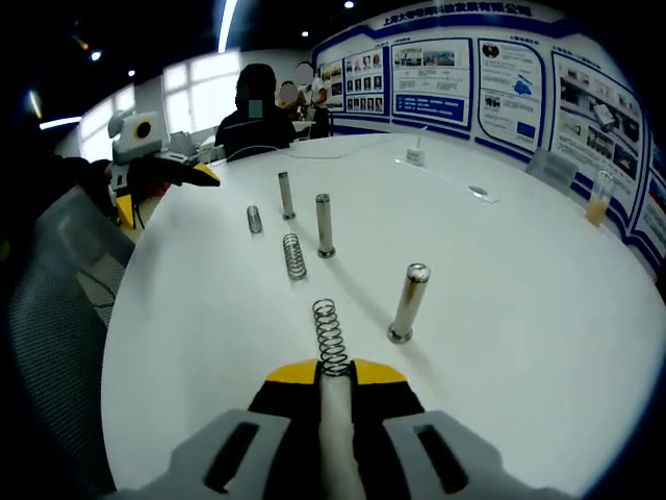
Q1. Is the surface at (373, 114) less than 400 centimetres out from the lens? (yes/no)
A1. Yes.

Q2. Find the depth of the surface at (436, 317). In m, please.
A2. 0.144 metres.

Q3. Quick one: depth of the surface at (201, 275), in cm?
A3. 18.7 centimetres.

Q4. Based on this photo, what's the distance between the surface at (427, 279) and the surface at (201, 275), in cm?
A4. 19.8 centimetres.

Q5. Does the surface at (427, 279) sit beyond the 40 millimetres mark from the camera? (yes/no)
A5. Yes.

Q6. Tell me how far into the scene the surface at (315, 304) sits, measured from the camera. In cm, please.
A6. 16.0 centimetres.

